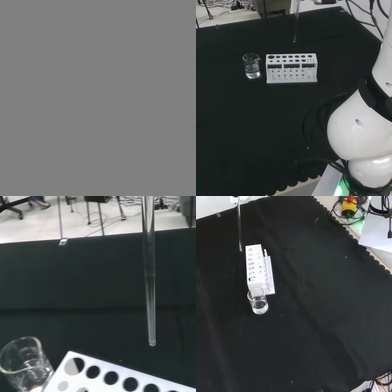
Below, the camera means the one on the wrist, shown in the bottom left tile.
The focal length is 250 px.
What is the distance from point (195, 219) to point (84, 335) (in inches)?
83.93

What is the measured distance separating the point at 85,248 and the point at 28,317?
0.305 metres

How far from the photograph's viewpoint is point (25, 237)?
2.674m

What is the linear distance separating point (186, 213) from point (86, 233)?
0.957 m

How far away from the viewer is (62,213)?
2.967 meters

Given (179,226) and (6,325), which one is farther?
(179,226)

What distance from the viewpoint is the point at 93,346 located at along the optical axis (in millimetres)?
503

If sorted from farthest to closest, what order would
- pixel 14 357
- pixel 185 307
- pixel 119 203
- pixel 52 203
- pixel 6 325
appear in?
pixel 52 203 → pixel 119 203 → pixel 6 325 → pixel 185 307 → pixel 14 357

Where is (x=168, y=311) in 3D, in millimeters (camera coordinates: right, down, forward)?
(154, 37, 538)

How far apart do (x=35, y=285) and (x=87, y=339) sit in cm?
25.6

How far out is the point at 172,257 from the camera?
26.63 inches

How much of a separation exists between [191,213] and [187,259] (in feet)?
5.210

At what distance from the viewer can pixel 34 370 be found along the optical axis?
0.394 meters

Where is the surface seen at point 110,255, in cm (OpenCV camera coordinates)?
(3.8, -11.6, 73.7)

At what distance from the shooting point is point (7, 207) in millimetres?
3169

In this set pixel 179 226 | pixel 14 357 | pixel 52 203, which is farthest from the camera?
pixel 52 203

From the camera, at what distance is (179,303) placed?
1.802 feet

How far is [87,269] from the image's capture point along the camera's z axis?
2.307ft

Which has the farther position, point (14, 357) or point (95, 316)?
point (95, 316)

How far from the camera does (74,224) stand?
2.701 meters

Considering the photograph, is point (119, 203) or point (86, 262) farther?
point (119, 203)

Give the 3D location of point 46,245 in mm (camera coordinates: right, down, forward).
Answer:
(-172, -162, 845)

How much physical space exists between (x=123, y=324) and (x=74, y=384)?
0.208 metres
